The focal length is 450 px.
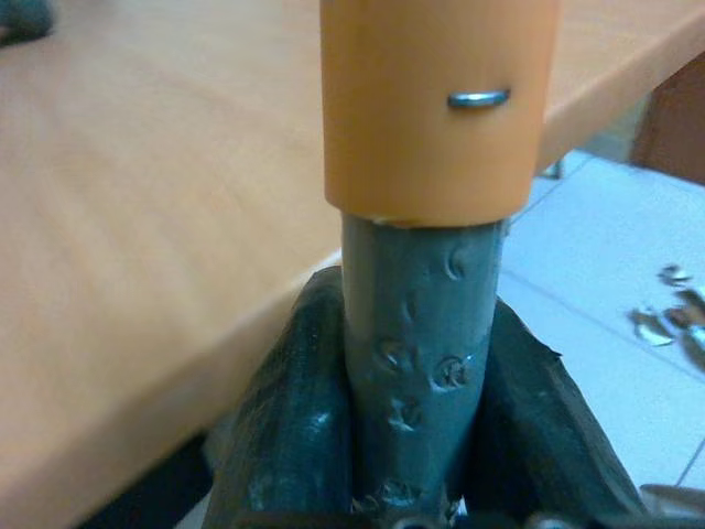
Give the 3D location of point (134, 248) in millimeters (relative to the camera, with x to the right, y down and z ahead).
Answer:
(-63, -4, 127)

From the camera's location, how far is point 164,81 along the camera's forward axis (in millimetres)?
217

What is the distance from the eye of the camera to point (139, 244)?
128mm

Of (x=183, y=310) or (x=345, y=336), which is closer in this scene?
(x=345, y=336)

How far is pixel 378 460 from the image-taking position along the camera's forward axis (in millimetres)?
64

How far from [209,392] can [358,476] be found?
47mm

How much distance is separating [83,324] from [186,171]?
65 mm

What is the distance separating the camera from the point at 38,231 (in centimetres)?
13.9

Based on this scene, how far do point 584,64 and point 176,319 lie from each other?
0.160 m

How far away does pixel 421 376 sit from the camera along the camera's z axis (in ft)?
0.189

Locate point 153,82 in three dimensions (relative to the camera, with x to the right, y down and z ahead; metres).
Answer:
(-0.100, -0.089, 0.219)

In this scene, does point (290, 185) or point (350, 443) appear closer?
point (350, 443)

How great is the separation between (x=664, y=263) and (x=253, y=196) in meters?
1.162

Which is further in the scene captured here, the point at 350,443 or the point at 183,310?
the point at 183,310

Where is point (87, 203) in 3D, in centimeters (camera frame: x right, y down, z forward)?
(-8.9, -2.0, 14.7)

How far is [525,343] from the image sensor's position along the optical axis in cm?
6.8

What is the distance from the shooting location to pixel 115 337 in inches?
4.12

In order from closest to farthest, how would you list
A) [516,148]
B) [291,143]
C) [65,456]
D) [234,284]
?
[516,148], [65,456], [234,284], [291,143]

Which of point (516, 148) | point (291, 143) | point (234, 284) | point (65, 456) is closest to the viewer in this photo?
point (516, 148)

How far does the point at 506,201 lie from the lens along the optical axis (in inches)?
2.16

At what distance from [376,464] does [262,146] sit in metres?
0.122

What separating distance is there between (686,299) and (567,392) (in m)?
1.117

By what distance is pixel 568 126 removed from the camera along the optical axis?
147 millimetres
